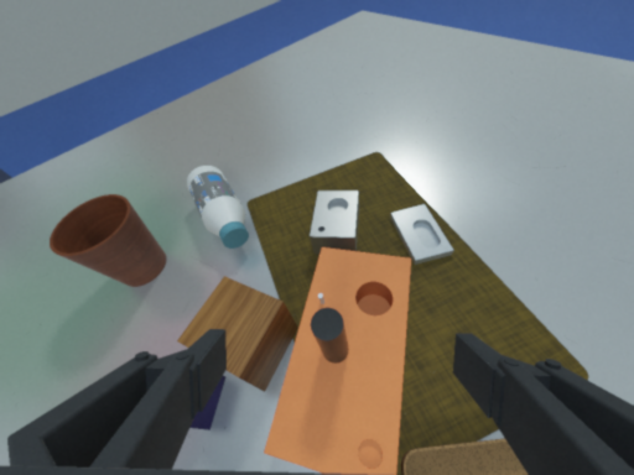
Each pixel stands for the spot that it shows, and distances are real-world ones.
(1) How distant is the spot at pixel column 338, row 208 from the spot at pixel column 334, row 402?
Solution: 0.192 m
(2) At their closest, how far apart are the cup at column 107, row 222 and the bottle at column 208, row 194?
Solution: 0.056 m
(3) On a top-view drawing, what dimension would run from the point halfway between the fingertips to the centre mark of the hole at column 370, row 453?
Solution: 0.041 m
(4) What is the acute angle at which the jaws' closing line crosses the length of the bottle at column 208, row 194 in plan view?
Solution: 58°
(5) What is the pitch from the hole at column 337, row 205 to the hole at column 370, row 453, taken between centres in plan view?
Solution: 0.219 m
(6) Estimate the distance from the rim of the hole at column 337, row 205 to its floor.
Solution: 0.008 m
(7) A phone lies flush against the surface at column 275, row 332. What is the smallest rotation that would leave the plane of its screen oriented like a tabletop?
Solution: 90°
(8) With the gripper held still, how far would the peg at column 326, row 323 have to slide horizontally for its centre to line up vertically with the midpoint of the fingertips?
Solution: 0.028 m
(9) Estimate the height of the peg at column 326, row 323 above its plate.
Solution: 0.058 m
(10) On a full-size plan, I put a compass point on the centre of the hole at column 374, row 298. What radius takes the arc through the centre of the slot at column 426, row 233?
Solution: 0.104 m
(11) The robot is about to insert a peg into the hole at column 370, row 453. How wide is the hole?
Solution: 0.015 m
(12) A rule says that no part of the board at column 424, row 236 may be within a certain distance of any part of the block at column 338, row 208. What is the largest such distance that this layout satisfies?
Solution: 0.037 m
